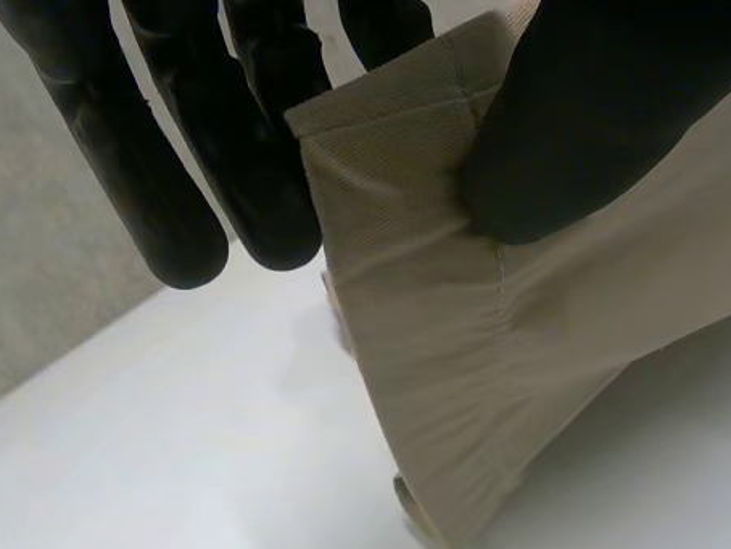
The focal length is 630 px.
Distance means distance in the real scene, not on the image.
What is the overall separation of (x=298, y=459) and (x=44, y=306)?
0.50 m

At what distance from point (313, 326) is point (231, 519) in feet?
0.63

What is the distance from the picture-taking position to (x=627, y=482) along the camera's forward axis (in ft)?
0.93

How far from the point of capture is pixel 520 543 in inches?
11.13

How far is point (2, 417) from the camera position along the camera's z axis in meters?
0.70

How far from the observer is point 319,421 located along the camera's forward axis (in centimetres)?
42.2

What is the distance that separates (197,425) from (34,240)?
384 mm

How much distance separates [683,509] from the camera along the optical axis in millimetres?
262

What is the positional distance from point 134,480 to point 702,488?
379 millimetres

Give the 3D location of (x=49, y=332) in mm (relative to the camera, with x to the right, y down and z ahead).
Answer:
(-388, 71, 763)

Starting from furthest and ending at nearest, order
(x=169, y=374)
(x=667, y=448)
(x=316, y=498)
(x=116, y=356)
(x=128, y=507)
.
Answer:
1. (x=116, y=356)
2. (x=169, y=374)
3. (x=128, y=507)
4. (x=316, y=498)
5. (x=667, y=448)

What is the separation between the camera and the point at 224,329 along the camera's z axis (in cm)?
61.4

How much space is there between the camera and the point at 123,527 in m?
0.43

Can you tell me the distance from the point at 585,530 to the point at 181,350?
0.45 meters

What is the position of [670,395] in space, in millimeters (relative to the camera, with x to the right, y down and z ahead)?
(149, 59, 311)

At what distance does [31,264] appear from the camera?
73.5 cm

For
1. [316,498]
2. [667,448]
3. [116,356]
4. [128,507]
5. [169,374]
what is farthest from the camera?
[116,356]

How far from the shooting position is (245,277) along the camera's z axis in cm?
69.7

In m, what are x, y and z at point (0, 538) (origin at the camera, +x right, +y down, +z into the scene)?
(-0.288, 0.209, 0.489)

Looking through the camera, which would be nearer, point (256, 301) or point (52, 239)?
point (256, 301)

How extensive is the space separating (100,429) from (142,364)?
0.297 feet

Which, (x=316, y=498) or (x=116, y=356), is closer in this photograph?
(x=316, y=498)

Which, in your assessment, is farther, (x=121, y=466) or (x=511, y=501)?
(x=121, y=466)
